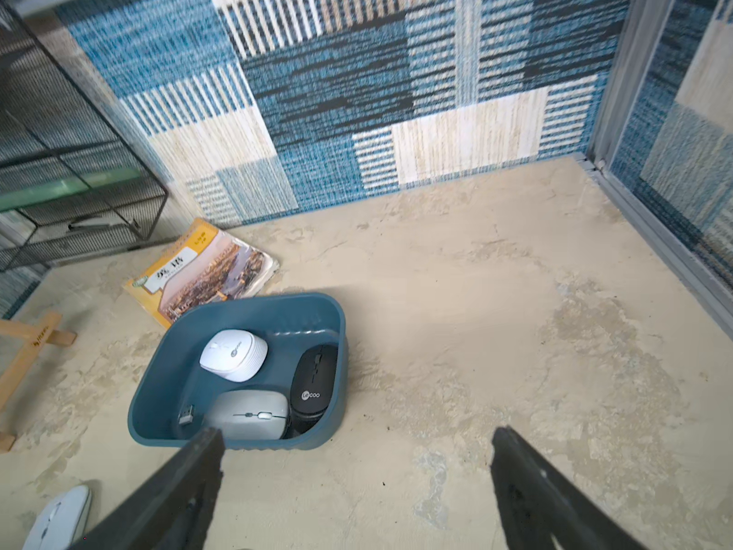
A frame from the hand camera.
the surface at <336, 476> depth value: 318 millimeters.
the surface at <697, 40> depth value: 382 millimeters.
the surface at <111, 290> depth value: 598 millimeters.
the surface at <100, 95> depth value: 487 millimeters.
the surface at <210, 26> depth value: 434 millimeters.
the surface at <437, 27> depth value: 447 millimeters.
